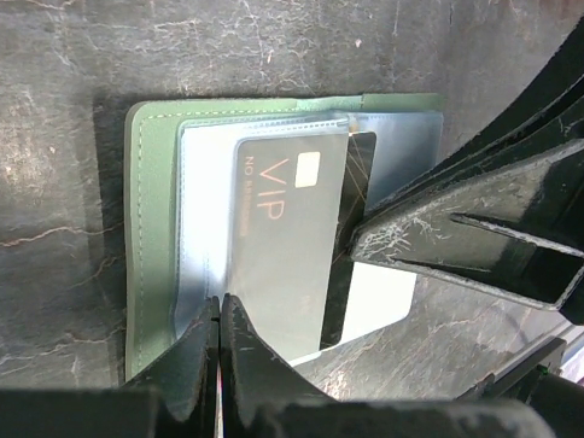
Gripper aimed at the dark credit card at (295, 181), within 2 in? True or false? True
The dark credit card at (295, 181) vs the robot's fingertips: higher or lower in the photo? In the photo, the dark credit card at (295, 181) appears higher than the robot's fingertips.
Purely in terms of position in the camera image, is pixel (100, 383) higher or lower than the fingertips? Pixel (100, 383) is lower in the camera image.
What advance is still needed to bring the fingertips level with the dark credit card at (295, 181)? About 3.2 cm, forward only.
